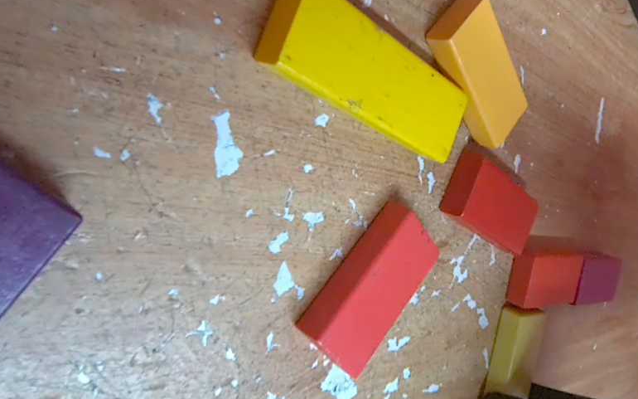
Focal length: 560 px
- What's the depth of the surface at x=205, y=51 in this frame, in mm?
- 174 mm
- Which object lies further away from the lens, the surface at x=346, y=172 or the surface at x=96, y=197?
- the surface at x=346, y=172
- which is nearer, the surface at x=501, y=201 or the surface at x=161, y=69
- the surface at x=161, y=69
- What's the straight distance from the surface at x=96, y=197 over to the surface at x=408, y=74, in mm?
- 109 mm
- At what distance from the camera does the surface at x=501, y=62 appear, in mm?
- 234 mm
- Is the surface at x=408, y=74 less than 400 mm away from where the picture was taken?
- yep
